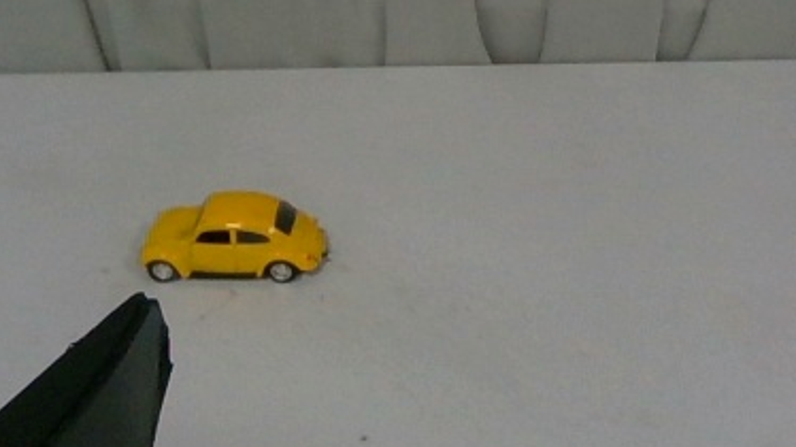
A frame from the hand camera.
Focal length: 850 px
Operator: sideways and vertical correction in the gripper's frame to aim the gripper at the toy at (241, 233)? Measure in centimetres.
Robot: Go 9 cm left and 22 cm down.
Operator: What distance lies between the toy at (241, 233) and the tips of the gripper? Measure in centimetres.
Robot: About 37 cm from the toy at (241, 233).
